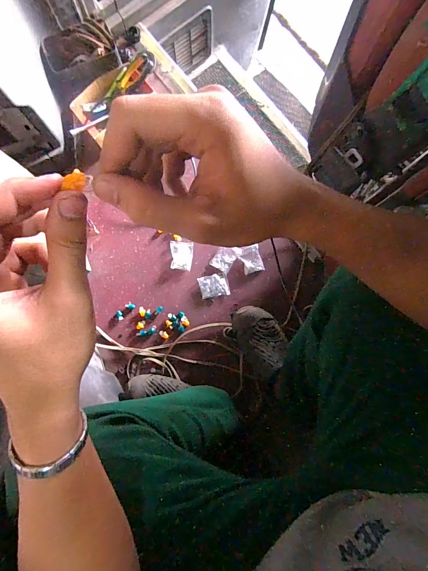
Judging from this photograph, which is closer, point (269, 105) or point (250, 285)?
point (250, 285)

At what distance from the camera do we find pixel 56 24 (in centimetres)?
73.9

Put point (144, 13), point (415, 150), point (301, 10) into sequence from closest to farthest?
point (415, 150) < point (144, 13) < point (301, 10)

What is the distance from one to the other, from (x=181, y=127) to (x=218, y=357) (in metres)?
0.66

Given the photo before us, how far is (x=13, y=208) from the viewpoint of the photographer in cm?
15.8

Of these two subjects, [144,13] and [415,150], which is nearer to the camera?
[415,150]

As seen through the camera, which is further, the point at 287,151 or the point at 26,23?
the point at 287,151

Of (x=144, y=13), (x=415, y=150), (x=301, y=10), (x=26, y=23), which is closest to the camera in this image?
(x=415, y=150)

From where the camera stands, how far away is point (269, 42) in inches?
69.34

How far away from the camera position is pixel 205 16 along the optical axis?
1052mm

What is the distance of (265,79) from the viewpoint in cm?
147.9

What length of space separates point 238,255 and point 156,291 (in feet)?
0.77

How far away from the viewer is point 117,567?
0.24m

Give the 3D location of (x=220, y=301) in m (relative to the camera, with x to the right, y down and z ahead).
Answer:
(0.017, 0.041, 0.778)

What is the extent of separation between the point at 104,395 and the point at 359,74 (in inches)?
27.73

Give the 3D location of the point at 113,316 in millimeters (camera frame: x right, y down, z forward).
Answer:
(-259, 79, 787)

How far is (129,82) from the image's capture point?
0.79 meters

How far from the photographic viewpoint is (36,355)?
17.1 centimetres

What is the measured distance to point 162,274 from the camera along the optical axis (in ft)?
2.64

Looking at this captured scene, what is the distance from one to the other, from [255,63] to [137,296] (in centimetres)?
133.8

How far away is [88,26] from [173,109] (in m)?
0.84

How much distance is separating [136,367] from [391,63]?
0.74m

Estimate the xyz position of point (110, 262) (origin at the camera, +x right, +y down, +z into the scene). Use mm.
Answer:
(-273, -61, 807)
